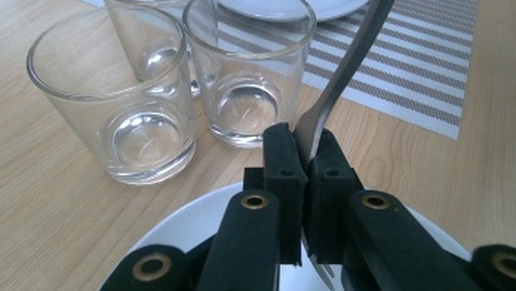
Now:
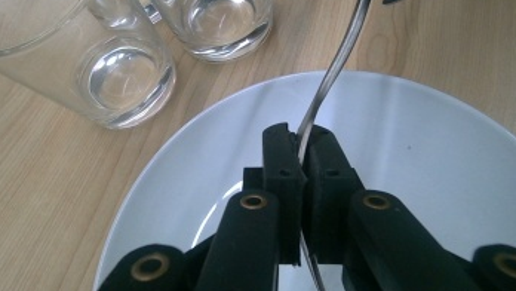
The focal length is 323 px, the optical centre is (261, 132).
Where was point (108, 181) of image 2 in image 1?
[103, 234]
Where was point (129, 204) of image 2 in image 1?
hidden
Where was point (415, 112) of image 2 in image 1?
hidden
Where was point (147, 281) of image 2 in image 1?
on the gripper
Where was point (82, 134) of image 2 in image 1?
[90, 180]
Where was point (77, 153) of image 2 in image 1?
[80, 198]
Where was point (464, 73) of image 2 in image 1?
[446, 209]
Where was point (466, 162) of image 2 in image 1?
hidden
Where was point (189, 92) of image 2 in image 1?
[203, 167]
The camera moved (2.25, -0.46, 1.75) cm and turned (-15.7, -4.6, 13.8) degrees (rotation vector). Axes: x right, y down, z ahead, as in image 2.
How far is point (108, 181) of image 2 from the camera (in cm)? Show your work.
Same point in image 1: (103, 234)
Lens distortion: small
With the camera's turn undone = (103, 234) rotated by (15.7, 4.6, -13.8) degrees = (158, 170)
Disparity in x = 158 − 108 = 50 px
Pixels from centre = 158 − 261 = -103 px
Depth = (focal length × move right − pixels from centre × move ahead) / disparity = (323 × 2.25 − (-103) × 1.75) / 50 = (726.75 − (-180.25)) / 50 = 907 / 50 = 18.1 cm
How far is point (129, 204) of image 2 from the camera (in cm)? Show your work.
Same point in image 1: hidden, so can't triangulate
Depth ≈ 15.0 cm
